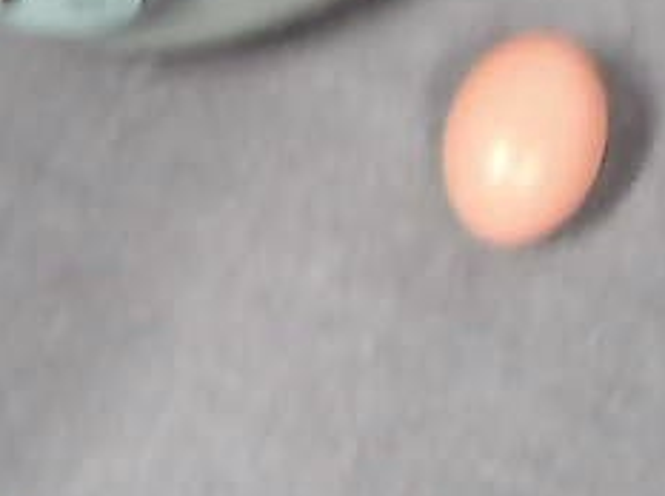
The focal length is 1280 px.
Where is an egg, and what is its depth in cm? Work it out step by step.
Location: (526, 121)
Opposite edges: (525, 35), (525, 243)
Size in pixels = 243 − 35 = 208 px
Physical size ≈ 5.8 cm
Depth = focal length × physical size ÷ size in pixels = 1280 × 5.8 ÷ 208 = 35.7 cm
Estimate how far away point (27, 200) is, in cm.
43.3
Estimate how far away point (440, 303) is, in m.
0.372
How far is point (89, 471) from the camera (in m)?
0.392
